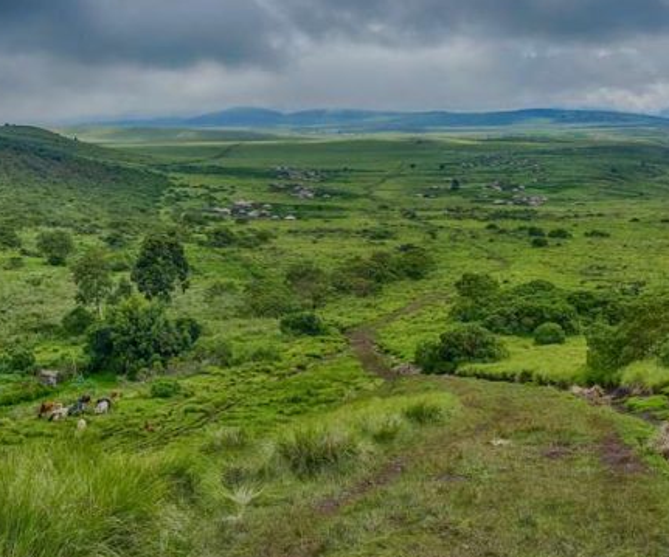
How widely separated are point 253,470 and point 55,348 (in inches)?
2601

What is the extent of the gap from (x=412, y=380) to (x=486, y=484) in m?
35.4

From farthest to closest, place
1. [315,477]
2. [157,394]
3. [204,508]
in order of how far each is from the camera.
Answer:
[157,394], [315,477], [204,508]

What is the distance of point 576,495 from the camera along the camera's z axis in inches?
629

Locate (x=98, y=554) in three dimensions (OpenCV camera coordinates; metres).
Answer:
(-2.97, 3.48, 9.99)

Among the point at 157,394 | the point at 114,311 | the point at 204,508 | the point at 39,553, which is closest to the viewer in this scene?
the point at 39,553

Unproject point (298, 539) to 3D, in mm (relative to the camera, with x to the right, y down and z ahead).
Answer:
(-615, 4545, 13643)

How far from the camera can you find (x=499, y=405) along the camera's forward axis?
34027 mm

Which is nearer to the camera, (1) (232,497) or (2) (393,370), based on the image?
(1) (232,497)

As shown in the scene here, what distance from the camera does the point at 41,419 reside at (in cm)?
5568

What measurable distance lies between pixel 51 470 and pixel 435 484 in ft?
30.9

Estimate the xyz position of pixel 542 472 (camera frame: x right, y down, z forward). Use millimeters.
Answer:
(5028, 4694, 18652)

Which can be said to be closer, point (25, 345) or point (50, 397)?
point (50, 397)

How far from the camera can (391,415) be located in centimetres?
2575

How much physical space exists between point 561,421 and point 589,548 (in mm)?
14807

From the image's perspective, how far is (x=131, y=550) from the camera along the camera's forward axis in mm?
10611

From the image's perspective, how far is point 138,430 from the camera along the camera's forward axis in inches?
1965

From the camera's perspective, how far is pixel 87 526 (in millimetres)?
10055

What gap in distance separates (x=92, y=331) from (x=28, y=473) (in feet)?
220

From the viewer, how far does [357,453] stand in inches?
791

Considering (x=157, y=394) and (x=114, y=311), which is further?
(x=114, y=311)

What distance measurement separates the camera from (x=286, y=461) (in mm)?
19039

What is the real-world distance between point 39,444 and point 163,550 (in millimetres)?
3560
